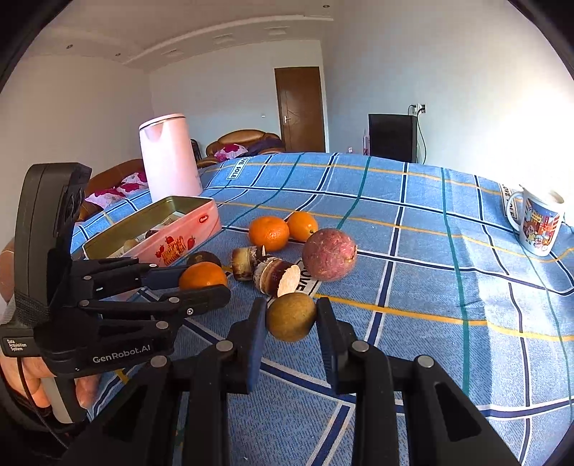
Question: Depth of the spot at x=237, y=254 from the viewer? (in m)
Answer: 0.206

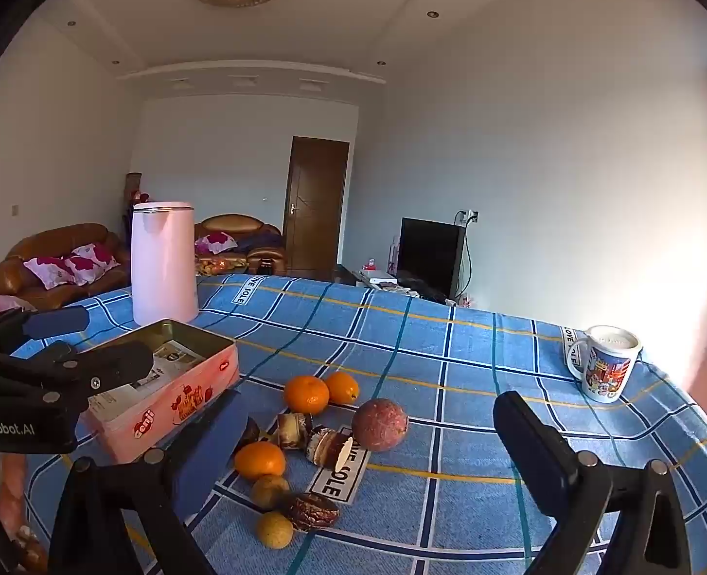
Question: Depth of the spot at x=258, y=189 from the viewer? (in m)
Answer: 4.162

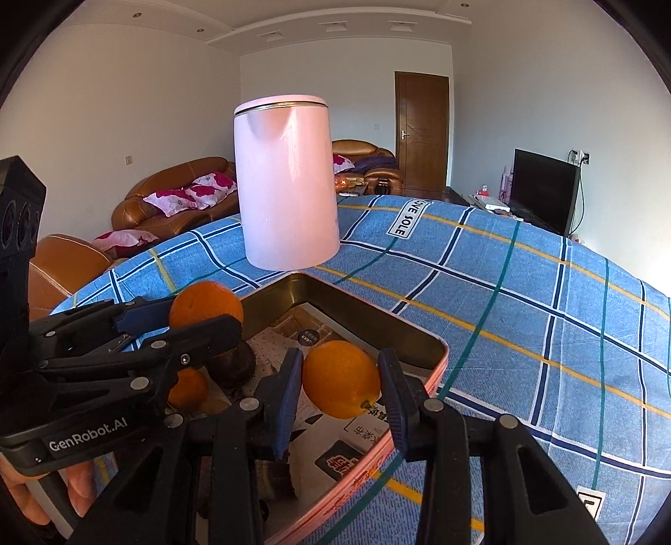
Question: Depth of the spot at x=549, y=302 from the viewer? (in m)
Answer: 0.224

